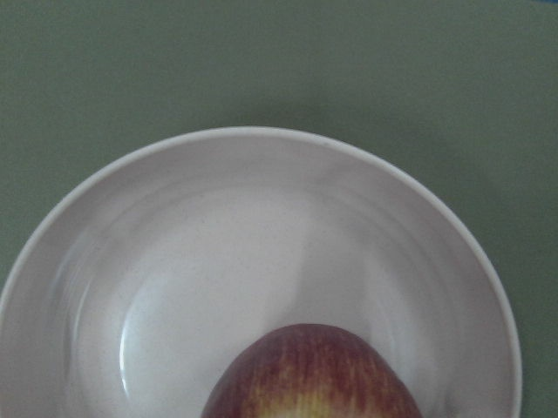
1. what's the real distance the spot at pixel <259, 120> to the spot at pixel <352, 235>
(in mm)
60 mm
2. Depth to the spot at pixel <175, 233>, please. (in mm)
166 mm
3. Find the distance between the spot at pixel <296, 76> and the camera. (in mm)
162 mm
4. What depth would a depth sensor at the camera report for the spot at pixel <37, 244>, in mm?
148 mm
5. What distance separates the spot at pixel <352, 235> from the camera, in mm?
162 mm
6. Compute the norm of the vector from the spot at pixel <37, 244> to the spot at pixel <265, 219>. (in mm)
85 mm
